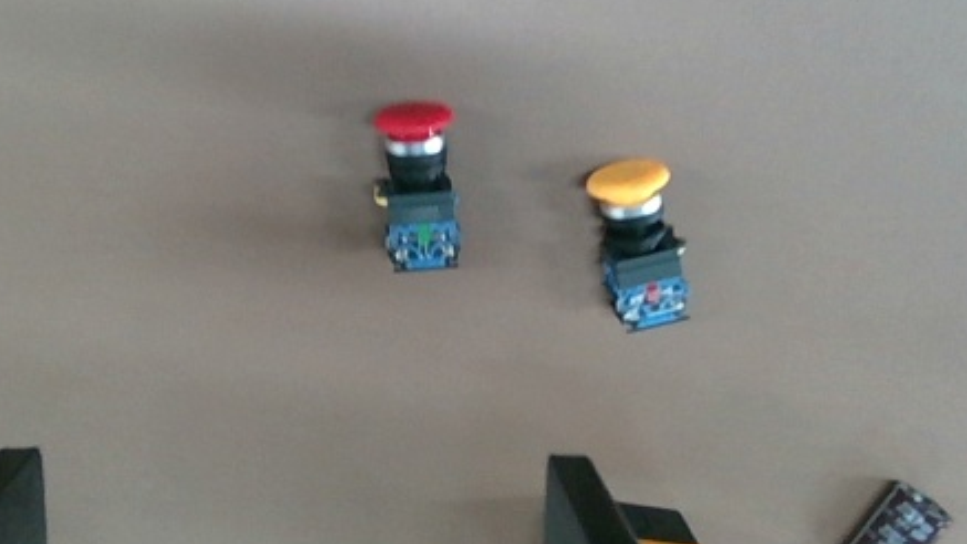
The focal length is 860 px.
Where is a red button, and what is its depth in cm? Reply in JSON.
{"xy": [410, 122], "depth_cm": 39.9}
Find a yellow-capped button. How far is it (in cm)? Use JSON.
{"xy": [631, 182], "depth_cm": 40.7}
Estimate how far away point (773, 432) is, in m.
0.465
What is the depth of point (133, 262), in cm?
44.3
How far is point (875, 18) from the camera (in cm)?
40.7
